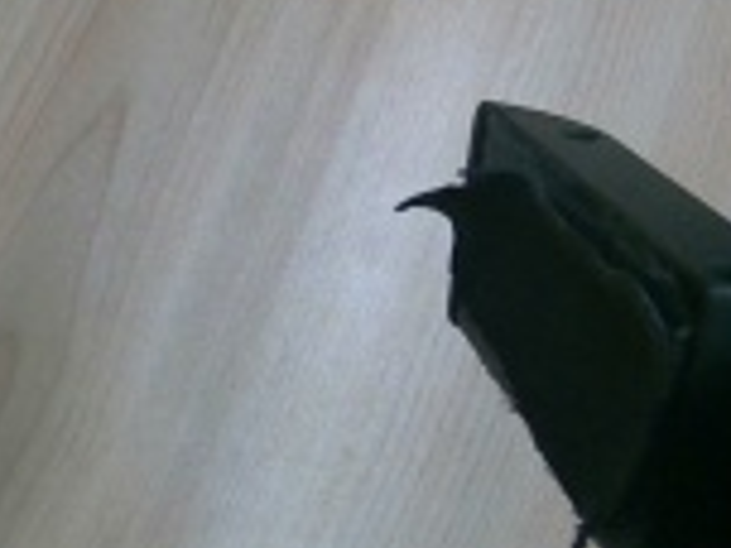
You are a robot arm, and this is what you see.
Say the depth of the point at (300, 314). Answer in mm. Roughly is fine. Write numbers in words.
Two hundred five millimetres
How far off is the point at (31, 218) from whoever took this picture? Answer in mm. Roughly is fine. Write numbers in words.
One hundred eighty-eight millimetres
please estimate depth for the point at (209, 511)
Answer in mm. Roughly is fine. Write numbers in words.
One hundred ninety-six millimetres
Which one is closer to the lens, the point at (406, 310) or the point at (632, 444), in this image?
The point at (632, 444)
